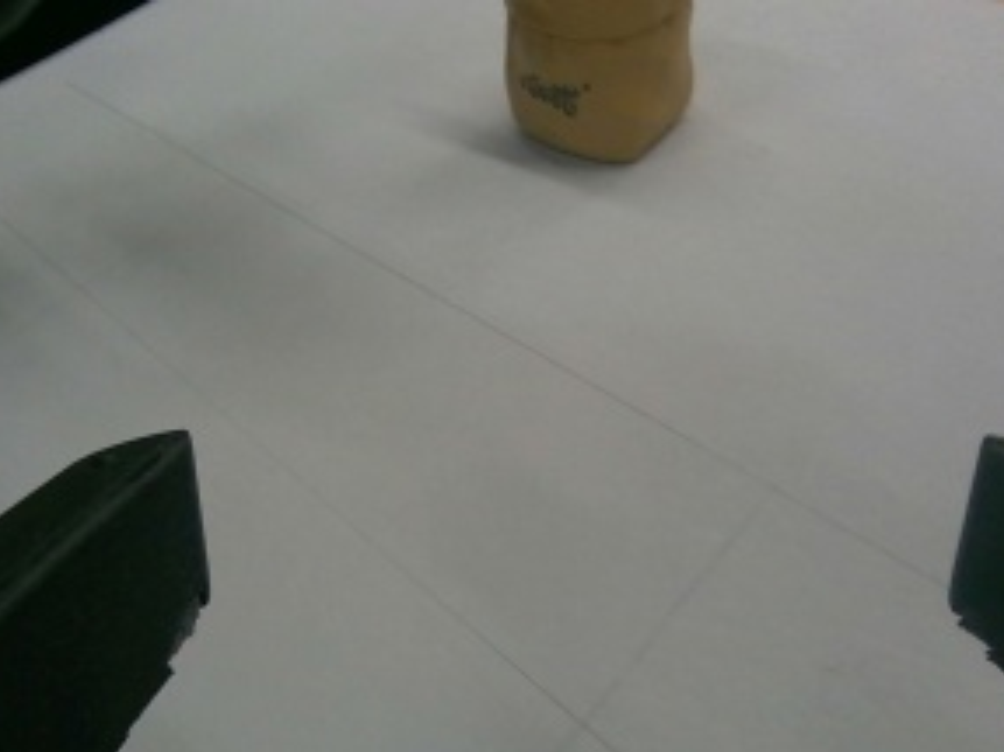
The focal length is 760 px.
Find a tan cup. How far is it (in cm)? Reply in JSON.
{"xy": [596, 50], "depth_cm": 29.9}
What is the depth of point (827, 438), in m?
0.243
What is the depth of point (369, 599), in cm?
23.6
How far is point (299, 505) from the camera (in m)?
0.262
